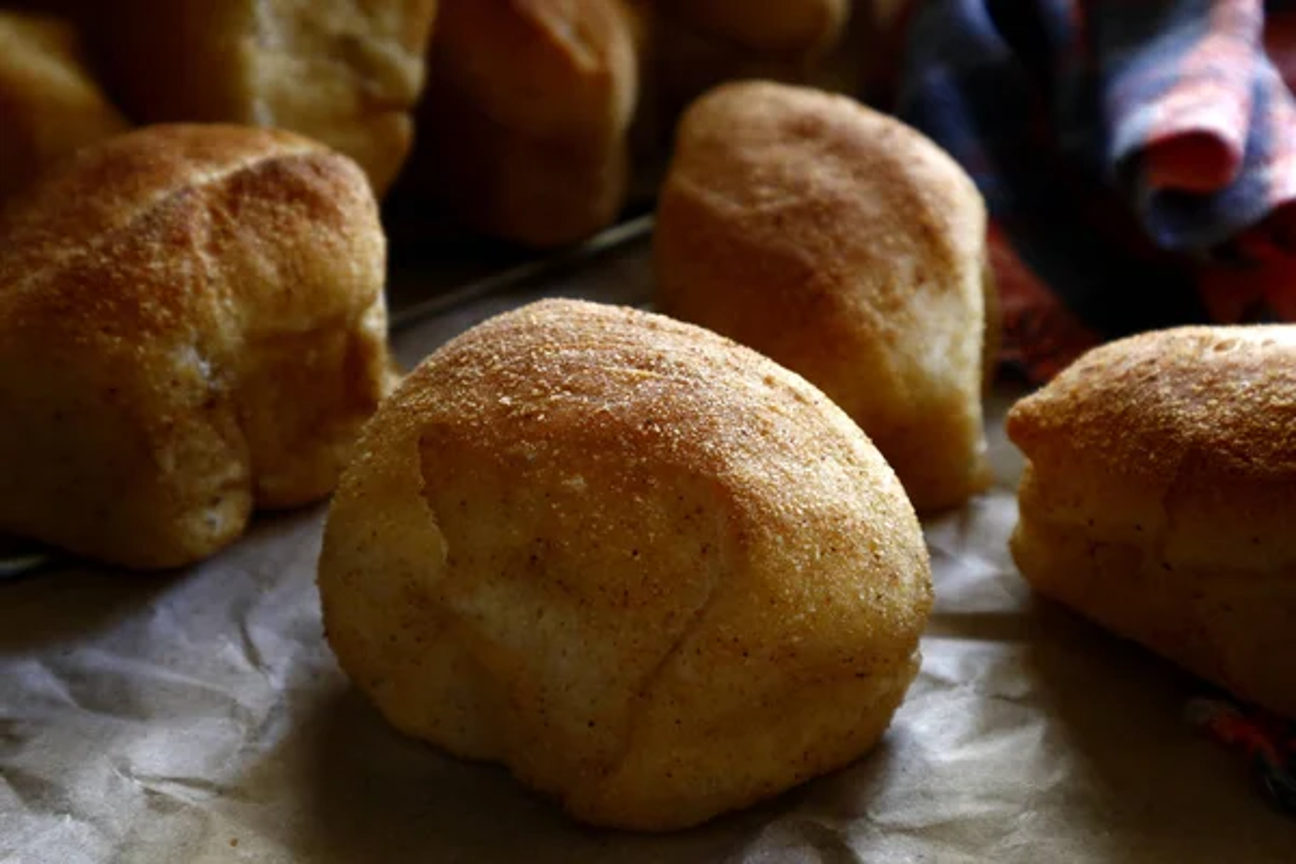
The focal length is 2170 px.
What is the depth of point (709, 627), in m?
0.258
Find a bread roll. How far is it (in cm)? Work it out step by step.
Position in the image: (623, 564)
Edges: (342, 487), (916, 646)
Size in pixels = √((916 − 342)² + (646 − 487)²) = 596 px
Real size ≈ 7.3 cm
Depth = focal length × real size ÷ size in pixels = 2170 × 7.3 ÷ 596 = 26.6 cm
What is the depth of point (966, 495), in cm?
33.2
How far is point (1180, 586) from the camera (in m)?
0.288
